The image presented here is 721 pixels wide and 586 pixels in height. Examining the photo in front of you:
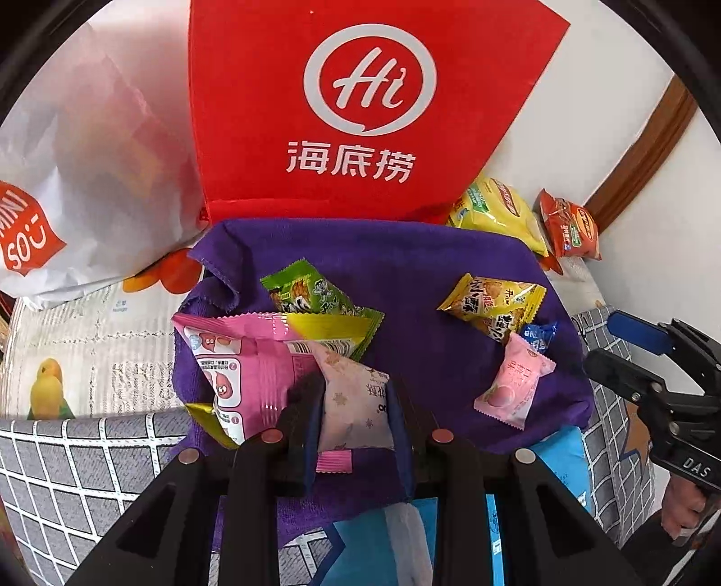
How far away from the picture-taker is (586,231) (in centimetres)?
36.7

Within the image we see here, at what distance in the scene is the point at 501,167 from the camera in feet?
1.059

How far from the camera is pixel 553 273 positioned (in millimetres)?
332

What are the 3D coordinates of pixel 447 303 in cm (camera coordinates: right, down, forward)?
(7.8, -0.8, 22.8)

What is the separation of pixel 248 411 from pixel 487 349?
0.202 m

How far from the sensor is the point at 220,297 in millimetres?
171

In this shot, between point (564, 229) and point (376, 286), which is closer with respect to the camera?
point (376, 286)

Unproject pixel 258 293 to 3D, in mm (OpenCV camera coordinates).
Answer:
(-74, -15, 203)

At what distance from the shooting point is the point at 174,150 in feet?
0.528

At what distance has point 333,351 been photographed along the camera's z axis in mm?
128

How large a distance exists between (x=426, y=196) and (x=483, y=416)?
0.621 ft

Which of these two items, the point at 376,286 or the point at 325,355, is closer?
the point at 325,355

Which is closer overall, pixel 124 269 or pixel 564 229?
pixel 124 269

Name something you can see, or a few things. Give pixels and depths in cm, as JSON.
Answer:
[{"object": "pale pink pastry packet", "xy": [356, 401], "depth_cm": 11.0}, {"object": "purple cloth", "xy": [406, 271], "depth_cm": 24.4}]

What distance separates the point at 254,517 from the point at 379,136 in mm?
208

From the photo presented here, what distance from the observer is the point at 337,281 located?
0.225m

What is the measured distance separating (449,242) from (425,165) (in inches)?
3.47

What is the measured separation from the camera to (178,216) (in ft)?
0.619
